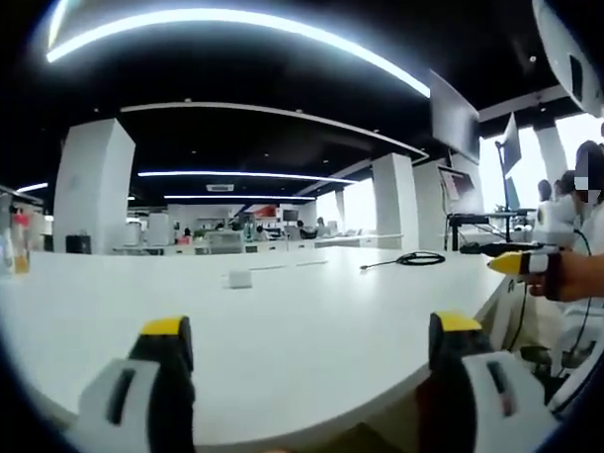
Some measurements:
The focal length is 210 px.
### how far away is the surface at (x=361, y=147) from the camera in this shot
About 4.41 m

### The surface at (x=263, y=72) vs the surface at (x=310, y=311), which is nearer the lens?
The surface at (x=310, y=311)

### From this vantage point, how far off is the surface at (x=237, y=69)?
About 1.94 m

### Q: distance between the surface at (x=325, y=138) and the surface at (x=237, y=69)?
About 2.41 m

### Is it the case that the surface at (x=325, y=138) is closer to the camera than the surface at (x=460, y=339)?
No

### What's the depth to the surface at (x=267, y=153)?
About 4.42 m

